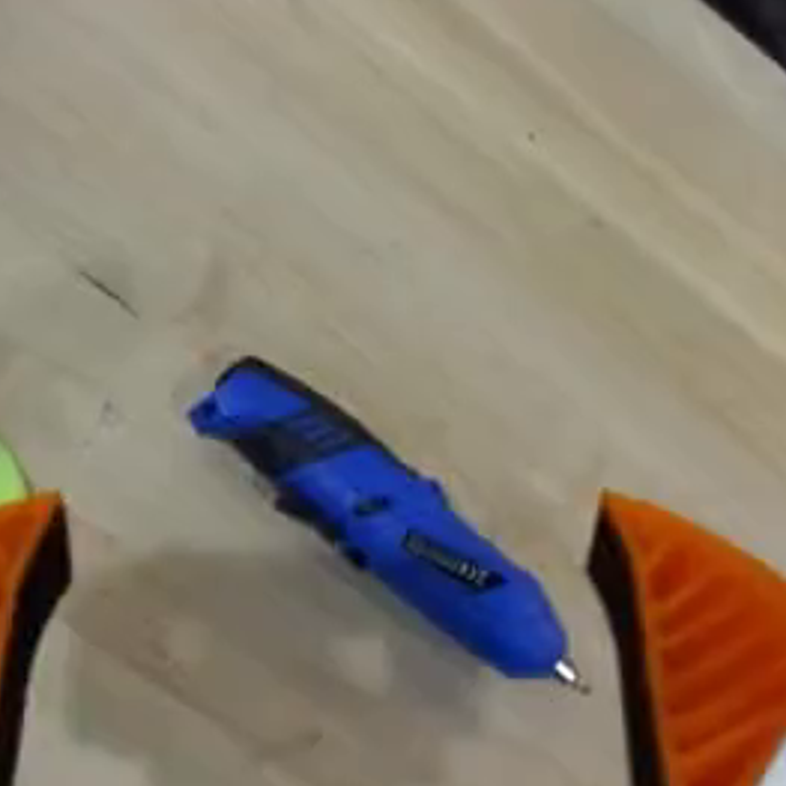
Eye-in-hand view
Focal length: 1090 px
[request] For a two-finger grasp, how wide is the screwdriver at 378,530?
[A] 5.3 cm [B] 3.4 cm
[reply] [A]
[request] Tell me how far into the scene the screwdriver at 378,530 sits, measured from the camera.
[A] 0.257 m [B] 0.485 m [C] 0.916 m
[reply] [B]
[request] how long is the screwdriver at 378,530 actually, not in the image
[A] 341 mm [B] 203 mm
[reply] [B]
